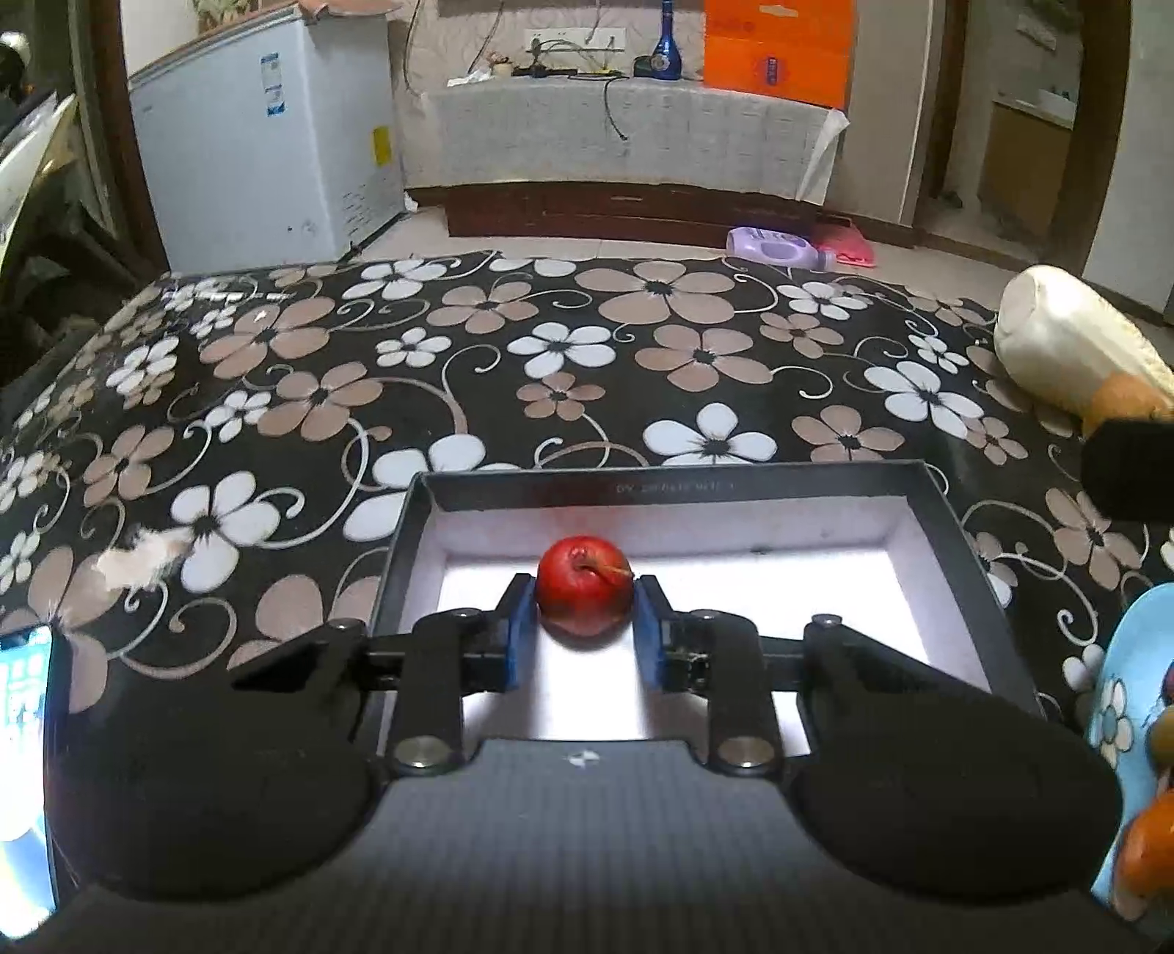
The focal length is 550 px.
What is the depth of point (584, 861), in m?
0.043
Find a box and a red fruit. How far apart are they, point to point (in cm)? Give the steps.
Box: at (792, 48), depth ~ 109.4 cm
Red fruit: at (585, 577), depth ~ 15.0 cm
Gap across the image ~ 128.1 cm
Depth gap = 109.4 - 15.0 = 94.4 cm
Total distance = sqrt(gap across the image**2 + depth gap**2) = sqrt(128.1**2 + 94.4**2) = 159.1 cm
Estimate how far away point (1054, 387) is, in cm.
24.6
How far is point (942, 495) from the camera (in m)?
0.157
